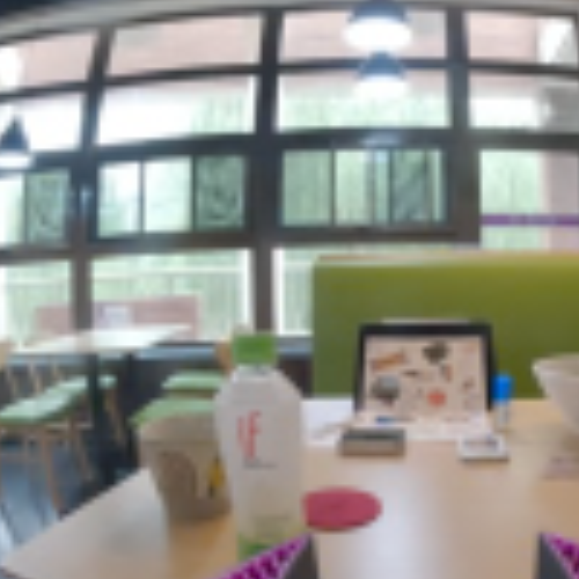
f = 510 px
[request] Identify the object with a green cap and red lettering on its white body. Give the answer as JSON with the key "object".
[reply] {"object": "bottle"}
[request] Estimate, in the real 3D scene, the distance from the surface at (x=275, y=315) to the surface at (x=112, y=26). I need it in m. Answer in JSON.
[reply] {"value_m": 2.69}
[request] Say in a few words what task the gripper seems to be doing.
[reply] Reaching toward items on a table
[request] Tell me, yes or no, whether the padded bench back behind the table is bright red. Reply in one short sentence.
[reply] No, the bench back is green.
